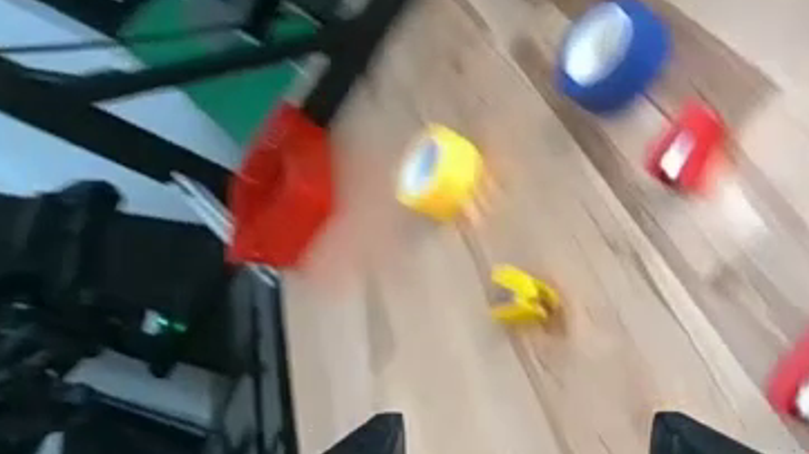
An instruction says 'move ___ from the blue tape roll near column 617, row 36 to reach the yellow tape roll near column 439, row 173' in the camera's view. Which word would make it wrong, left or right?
Right.
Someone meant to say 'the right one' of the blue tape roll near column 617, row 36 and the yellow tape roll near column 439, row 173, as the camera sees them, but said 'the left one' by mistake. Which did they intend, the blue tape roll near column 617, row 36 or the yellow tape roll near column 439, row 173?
The blue tape roll.
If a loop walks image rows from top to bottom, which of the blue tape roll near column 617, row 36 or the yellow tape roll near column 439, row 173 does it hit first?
The blue tape roll.
